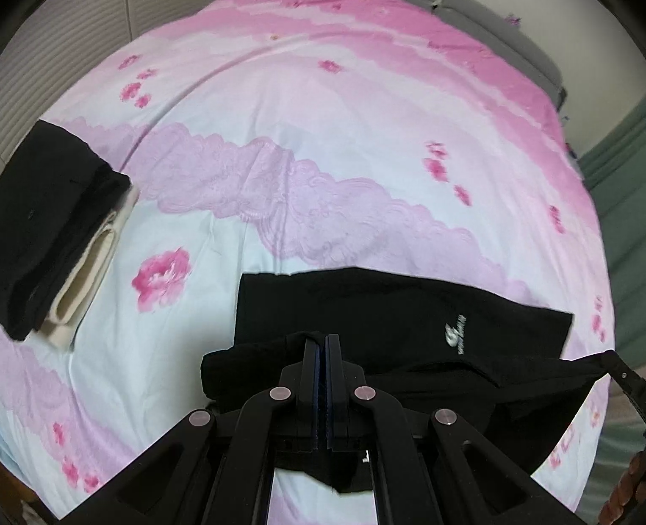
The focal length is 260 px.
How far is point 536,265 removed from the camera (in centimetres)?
33.9

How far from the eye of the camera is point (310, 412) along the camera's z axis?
7.0 cm

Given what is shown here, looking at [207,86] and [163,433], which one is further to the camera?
[207,86]

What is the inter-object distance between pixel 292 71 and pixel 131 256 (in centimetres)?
37.7

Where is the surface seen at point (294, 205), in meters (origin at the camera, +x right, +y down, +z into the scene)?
(-0.031, -0.063, 0.286)

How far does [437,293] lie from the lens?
10.80 inches

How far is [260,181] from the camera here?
0.945ft

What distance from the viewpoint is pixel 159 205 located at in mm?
261

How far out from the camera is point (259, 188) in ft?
0.94

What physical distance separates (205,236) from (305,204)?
0.376 ft

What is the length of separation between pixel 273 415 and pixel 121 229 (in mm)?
303

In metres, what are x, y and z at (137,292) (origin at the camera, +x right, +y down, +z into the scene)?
(-0.193, 0.029, 0.222)

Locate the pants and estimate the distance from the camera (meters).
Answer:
[409,310], 0.260 meters

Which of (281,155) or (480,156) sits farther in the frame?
(480,156)

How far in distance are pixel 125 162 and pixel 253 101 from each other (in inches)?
8.20

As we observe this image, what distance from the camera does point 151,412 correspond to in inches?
7.26

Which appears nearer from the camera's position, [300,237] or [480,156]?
[300,237]

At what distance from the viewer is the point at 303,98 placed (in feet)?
1.10
